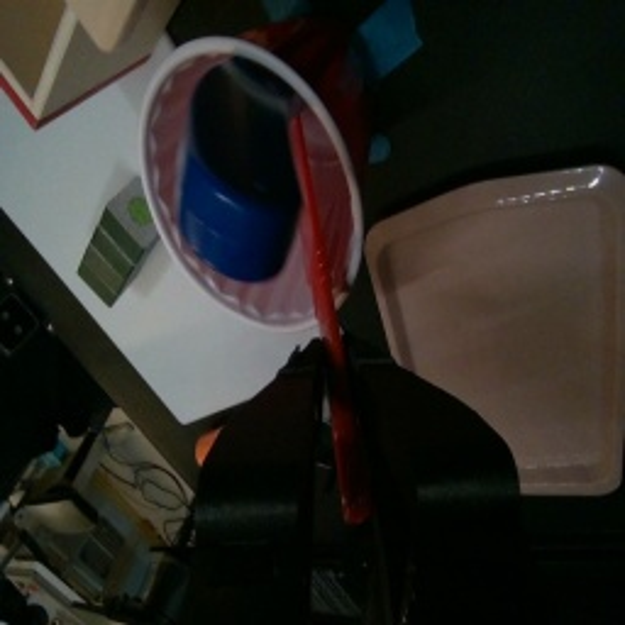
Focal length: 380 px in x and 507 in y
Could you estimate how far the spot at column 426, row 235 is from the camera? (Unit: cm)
25.5cm
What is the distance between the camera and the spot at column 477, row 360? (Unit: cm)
29.3cm
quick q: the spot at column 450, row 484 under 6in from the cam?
Yes
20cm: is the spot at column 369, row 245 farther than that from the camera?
Yes
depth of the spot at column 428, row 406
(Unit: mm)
90mm
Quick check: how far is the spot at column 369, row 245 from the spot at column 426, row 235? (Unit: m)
0.038m
